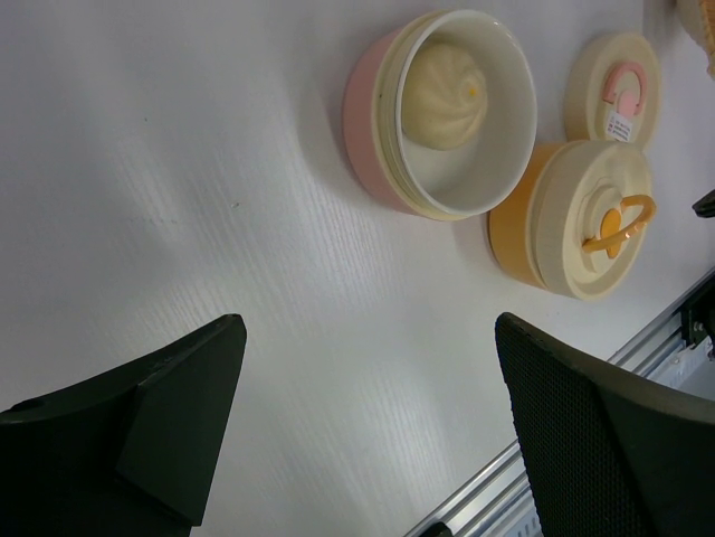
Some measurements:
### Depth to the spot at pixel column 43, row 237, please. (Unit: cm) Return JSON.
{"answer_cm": 19.5}

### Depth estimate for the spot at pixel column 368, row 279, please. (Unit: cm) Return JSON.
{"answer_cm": 29.2}

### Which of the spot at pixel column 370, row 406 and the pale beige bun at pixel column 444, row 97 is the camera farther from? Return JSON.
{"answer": "spot at pixel column 370, row 406"}

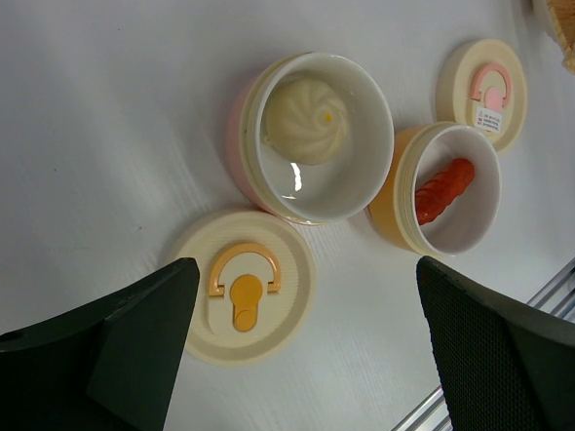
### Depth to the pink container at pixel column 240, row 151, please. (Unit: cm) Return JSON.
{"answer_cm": 23.7}

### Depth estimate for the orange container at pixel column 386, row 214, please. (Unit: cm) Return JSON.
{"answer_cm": 30.9}

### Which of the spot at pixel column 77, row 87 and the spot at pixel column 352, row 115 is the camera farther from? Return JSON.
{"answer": "spot at pixel column 352, row 115"}

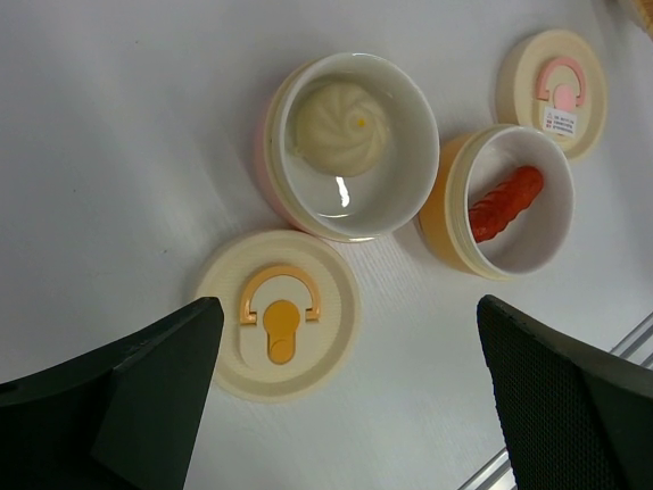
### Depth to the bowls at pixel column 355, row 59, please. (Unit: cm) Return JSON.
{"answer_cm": 26.1}

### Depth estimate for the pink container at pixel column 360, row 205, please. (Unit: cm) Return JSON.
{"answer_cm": 31.1}

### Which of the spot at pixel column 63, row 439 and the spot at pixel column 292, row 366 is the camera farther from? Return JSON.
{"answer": "spot at pixel column 292, row 366"}

